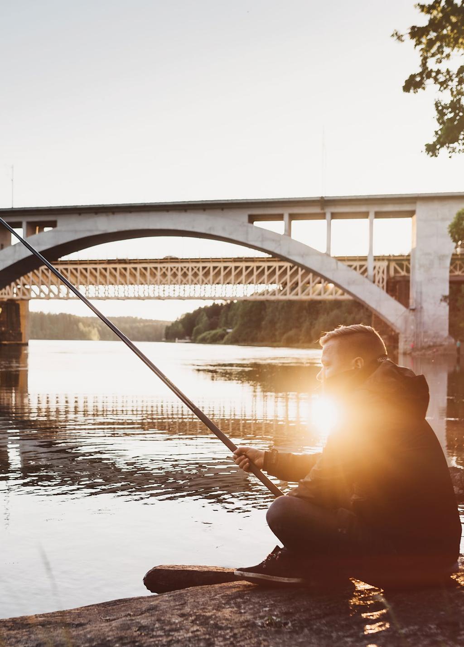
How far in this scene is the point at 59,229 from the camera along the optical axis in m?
35.6

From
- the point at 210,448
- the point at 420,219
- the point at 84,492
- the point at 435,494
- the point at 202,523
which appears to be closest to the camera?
the point at 435,494

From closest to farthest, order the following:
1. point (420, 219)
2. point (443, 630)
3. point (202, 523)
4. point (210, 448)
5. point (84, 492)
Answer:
point (443, 630) → point (202, 523) → point (84, 492) → point (210, 448) → point (420, 219)

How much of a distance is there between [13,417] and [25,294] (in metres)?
51.1

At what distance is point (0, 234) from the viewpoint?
36.2m

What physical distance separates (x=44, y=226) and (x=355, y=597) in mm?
37727

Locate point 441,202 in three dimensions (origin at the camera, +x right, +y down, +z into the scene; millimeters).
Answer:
(9059, -5251, 32812)

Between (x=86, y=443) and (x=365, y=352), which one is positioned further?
(x=86, y=443)

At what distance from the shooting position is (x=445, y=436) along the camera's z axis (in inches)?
304

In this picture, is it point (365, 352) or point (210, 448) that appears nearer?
point (365, 352)

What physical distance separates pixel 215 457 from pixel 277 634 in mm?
4275

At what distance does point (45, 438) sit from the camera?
7414 mm

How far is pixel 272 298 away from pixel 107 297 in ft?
42.3

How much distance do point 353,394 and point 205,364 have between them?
25426 mm

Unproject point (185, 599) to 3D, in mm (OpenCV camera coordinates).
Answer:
(-159, 933, 2564)

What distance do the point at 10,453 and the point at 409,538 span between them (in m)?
4.57

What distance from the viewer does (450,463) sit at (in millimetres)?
6016

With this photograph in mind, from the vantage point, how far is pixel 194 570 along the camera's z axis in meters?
2.93

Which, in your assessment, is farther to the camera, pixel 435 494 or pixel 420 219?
pixel 420 219

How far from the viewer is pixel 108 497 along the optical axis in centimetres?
468

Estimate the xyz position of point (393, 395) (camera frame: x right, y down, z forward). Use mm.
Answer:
(535, 239, 2500)

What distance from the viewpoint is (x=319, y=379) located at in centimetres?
286

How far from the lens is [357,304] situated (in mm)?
69500
